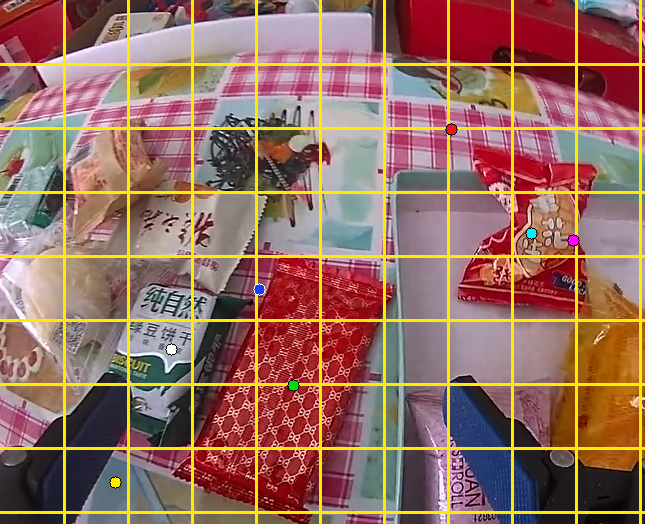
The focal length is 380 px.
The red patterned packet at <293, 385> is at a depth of 15.4 centimetres.
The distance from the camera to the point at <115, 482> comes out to 13.7 centimetres.
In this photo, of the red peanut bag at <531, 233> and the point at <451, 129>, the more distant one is the point at <451, 129>.
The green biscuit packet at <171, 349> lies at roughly 14.9 centimetres from the camera.
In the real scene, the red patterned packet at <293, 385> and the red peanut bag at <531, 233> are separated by 12.3 centimetres, point to point.
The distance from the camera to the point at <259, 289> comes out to 19.1 centimetres.
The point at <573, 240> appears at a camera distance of 14.0 centimetres.
